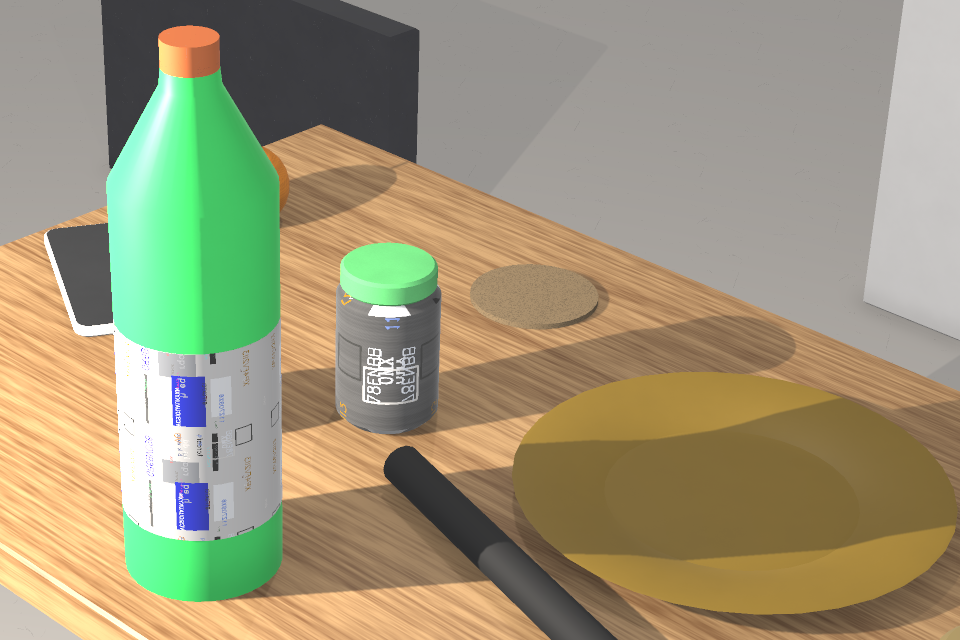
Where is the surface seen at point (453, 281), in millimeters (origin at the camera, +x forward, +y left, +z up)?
(1529, 19, 27)

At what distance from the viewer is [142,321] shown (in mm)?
1111

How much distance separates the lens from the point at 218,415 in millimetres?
1132

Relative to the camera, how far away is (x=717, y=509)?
127.8 centimetres

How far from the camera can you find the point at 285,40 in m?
3.147

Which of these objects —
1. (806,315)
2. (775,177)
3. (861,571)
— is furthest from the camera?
(775,177)

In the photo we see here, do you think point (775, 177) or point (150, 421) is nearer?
point (150, 421)

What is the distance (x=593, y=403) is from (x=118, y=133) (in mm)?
2267

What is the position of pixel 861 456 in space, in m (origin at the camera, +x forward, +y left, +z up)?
(1.325, -0.233, -0.083)

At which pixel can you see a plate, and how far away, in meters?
[734,493], 1.294 meters

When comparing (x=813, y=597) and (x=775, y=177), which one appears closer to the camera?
(x=813, y=597)

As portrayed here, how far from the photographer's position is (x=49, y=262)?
153.2 centimetres

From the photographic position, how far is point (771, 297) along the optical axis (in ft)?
10.644

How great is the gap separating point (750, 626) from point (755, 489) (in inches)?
5.22

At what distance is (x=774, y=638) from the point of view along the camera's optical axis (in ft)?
3.857

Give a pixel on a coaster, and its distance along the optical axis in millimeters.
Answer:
[534, 296], 1505 millimeters

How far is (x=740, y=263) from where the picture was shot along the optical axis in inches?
131.47

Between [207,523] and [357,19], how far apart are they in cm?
196.7

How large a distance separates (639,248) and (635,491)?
82.57 inches
